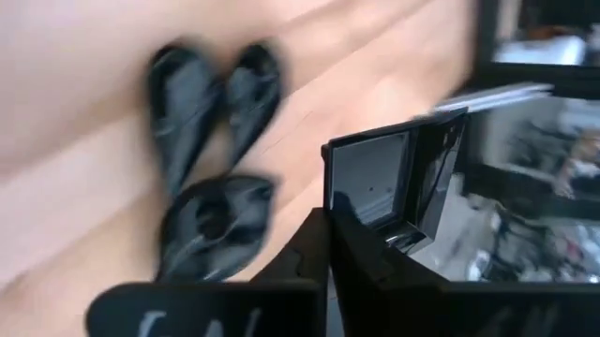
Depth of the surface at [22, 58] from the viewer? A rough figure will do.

14 centimetres

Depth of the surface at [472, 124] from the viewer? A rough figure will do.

55 centimetres

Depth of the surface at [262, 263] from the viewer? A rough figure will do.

29 centimetres

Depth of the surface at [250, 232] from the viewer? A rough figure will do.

23 centimetres

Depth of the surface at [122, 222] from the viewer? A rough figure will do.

19 centimetres

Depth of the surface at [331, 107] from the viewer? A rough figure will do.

29 centimetres

